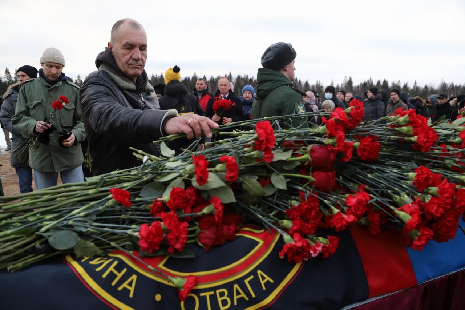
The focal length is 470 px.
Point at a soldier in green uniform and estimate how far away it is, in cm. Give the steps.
Location: (279, 87)
Opposite edges: (274, 44), (283, 128)
Size in pixels = √((283 − 274)² + (128 − 44)²) = 84 px
Physical size ≈ 64.1 cm
Depth = focal length × physical size / size in pixels = 470 × 64.1 / 84 = 358.7 cm
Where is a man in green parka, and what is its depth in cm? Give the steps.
Location: (57, 128)
Opposite edges: (44, 51), (56, 184)
Size in pixels = √((56 − 44)² + (184 − 51)²) = 134 px
Physical size ≈ 116.1 cm
Depth = focal length × physical size / size in pixels = 470 × 116.1 / 134 = 407.2 cm
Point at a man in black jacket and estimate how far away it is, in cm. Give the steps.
Location: (127, 104)
Opposite edges: (116, 23), (137, 165)
Size in pixels = √((137 − 116)² + (165 − 23)²) = 144 px
Physical size ≈ 77.3 cm
Depth = focal length × physical size / size in pixels = 470 × 77.3 / 144 = 252.3 cm
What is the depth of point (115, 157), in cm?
258.3
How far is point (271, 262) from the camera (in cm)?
184.7
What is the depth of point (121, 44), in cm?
254.3
